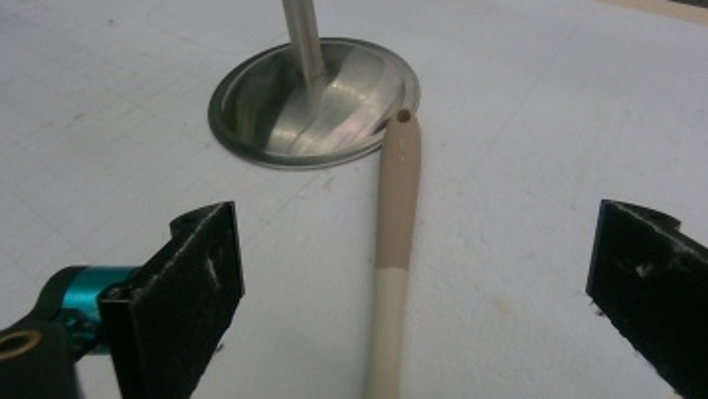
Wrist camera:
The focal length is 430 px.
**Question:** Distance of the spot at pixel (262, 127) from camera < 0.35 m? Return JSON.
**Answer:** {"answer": true}

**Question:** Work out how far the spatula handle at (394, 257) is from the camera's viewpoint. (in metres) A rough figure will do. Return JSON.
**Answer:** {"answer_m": 0.21}

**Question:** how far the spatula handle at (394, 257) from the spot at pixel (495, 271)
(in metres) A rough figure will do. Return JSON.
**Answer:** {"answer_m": 0.05}

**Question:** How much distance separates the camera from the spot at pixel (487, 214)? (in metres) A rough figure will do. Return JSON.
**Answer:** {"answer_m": 0.23}

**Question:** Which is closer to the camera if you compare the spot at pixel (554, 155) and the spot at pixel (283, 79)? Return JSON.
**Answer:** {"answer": "spot at pixel (554, 155)"}

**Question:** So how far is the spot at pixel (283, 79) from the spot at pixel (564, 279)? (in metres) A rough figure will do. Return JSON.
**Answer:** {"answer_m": 0.22}

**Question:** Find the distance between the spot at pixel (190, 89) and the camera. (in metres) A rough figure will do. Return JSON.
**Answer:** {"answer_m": 0.32}

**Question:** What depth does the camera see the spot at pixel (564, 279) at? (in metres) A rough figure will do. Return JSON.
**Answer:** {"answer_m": 0.20}

